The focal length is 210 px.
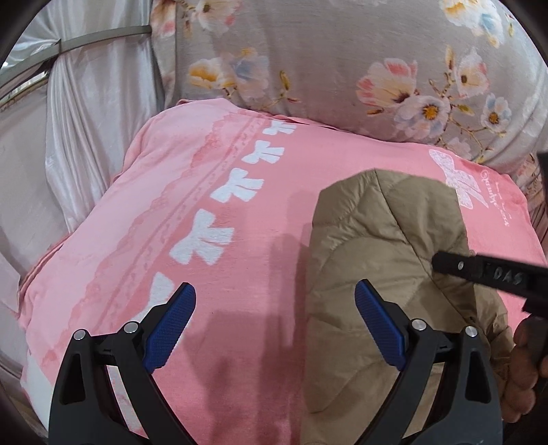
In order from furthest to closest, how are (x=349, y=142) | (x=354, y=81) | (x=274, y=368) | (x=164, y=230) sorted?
(x=349, y=142) > (x=354, y=81) > (x=164, y=230) > (x=274, y=368)

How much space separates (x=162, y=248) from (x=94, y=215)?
0.272 metres

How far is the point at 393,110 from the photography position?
1.635 feet

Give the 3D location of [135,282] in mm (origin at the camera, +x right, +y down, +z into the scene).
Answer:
(-230, 100, 286)

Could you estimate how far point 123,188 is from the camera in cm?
45.0

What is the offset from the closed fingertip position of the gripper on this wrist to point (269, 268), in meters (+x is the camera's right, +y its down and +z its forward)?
(-0.006, 0.035, 0.185)

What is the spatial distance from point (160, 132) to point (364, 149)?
1.982 ft

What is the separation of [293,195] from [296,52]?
0.418 meters

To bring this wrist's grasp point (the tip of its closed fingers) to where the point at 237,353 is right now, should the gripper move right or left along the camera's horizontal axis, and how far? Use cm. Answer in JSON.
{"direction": "left", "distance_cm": 4.6}

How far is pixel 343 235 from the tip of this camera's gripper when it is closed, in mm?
103

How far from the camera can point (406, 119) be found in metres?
0.515

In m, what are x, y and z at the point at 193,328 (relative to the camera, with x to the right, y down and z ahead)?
(-0.110, 0.145, 0.248)

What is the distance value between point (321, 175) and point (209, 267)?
0.322 metres

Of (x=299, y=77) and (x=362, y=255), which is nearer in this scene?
(x=362, y=255)

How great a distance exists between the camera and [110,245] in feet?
1.100

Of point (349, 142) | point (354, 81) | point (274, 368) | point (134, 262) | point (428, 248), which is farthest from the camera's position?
point (349, 142)

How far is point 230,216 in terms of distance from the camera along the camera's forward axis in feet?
1.273

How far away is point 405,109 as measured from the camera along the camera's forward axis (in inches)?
18.95

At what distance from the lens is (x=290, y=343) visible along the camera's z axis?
0.778 ft

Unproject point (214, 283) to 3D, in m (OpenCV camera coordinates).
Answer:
(-0.089, 0.091, 0.297)

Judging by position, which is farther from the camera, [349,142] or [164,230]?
[349,142]

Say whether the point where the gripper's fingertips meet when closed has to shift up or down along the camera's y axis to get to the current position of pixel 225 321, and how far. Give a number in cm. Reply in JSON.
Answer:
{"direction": "down", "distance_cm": 10.0}

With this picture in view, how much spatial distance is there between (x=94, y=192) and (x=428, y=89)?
3.239ft

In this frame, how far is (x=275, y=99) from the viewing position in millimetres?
615

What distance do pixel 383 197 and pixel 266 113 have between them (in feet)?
2.011

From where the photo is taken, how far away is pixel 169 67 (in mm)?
468

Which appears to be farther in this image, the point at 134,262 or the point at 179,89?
the point at 179,89
